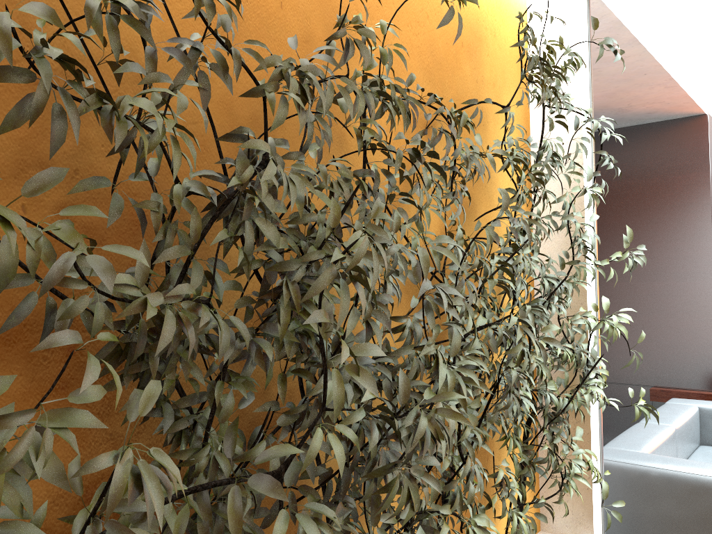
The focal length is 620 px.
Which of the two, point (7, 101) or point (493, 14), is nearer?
point (7, 101)

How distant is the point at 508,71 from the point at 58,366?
2328 mm

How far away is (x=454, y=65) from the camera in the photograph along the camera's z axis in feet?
7.96

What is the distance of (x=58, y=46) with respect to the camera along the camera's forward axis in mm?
1205

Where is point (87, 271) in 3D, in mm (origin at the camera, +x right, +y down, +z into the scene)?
(-475, 8, 1091)

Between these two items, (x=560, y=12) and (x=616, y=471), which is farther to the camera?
(x=616, y=471)

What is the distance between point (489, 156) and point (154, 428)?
1.38 metres

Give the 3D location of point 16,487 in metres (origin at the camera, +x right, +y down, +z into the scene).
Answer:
(-0.40, 0.26, 0.73)

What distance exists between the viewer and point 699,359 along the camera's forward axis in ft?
17.5

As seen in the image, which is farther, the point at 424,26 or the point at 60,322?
the point at 424,26

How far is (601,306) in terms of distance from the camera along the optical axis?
5.87 metres

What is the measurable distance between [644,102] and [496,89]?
287 centimetres

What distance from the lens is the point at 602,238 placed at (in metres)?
5.87

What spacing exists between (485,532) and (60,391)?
1.11 meters

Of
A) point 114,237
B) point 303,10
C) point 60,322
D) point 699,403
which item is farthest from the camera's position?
point 699,403

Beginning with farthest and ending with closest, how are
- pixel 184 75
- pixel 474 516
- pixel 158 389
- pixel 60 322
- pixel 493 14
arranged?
1. pixel 493 14
2. pixel 474 516
3. pixel 184 75
4. pixel 60 322
5. pixel 158 389

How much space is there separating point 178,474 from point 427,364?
1.08m

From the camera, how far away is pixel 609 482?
317cm

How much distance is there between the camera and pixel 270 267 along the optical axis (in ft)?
3.96

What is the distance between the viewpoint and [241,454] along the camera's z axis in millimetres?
1209

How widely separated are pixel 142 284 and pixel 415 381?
80 centimetres

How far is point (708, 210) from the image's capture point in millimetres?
5310

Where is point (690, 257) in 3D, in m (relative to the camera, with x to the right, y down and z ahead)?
(2.93, -0.08, 5.40)
